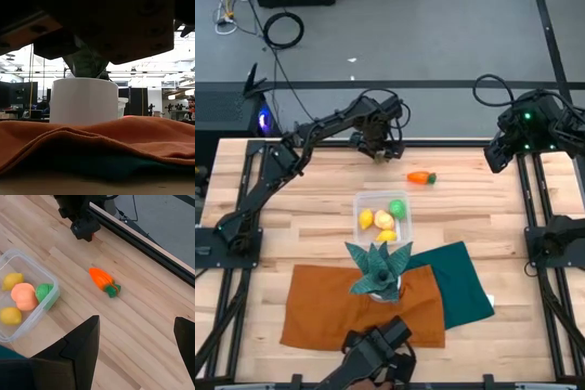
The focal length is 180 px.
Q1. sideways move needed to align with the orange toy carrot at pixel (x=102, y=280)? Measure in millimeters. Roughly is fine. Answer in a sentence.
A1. I'd say 47 millimeters left.

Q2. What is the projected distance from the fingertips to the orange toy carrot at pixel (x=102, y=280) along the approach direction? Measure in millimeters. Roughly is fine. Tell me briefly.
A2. Roughly 299 millimeters ahead of the tips.

